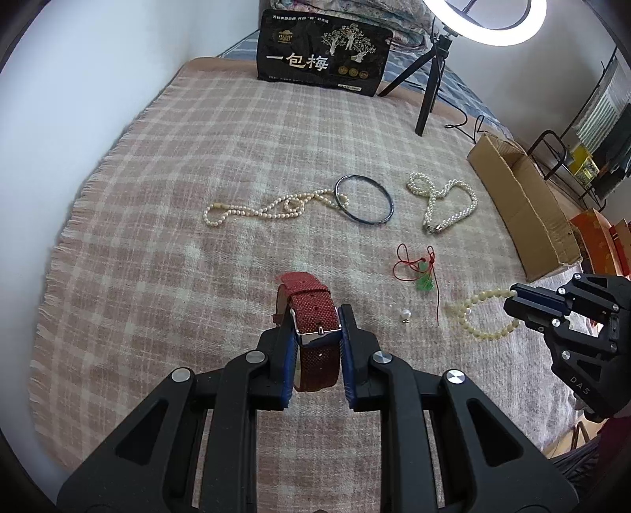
What is the depth value of the point at column 231, row 328? Use cm. Use a full sentence. -> The camera sees the point at column 231, row 328 at a depth of 17.0 centimetres.
Depth of the point at column 228, row 286 from the viewer? Use cm. Use a full sentence. -> From the lens, the point at column 228, row 286 is about 18.5 centimetres away.
The point at column 191, row 210 is how far from the camera? Use cm. Use a full sentence. -> The point at column 191, row 210 has a depth from the camera of 20.9 centimetres.
Please tell me the depth of the point at column 370, row 270 as seen from the camera. Use cm. Use a full sentence. -> The point at column 370, row 270 appears at a camera distance of 21.6 centimetres.
Judging by depth only, is the point at column 424, row 61 nearer to the viewer than the point at column 519, row 294? Yes or no? -> no
Quick one: depth of the point at column 292, row 198? Use cm. Use a full sentence. -> In this image, the depth of the point at column 292, row 198 is roughly 23.7 centimetres.
How distant is the point at column 228, row 286 from the point at column 191, row 210? Use cm. Use a full sentence. -> The point at column 191, row 210 and the point at column 228, row 286 sit about 8.6 centimetres from each other.
